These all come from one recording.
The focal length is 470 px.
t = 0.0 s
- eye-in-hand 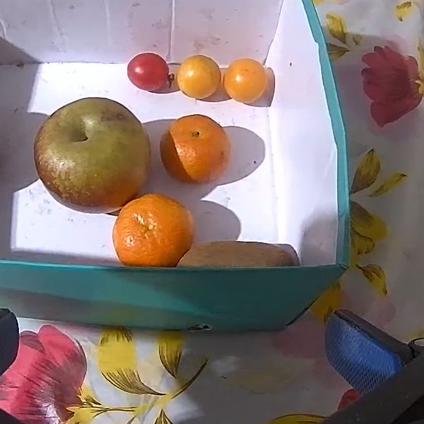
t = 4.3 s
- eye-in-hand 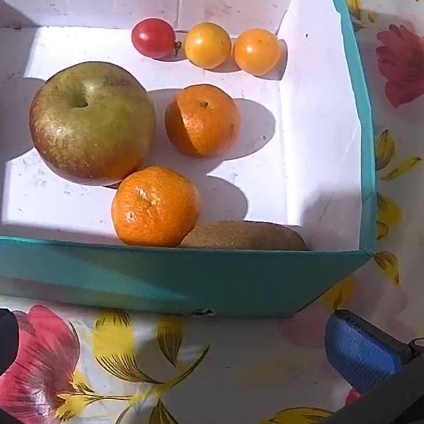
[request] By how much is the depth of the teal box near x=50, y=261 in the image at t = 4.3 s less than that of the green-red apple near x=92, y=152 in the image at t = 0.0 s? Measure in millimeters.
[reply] 86 mm.
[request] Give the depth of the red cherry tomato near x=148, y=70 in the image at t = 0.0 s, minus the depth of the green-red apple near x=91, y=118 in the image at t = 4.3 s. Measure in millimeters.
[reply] 99 mm.
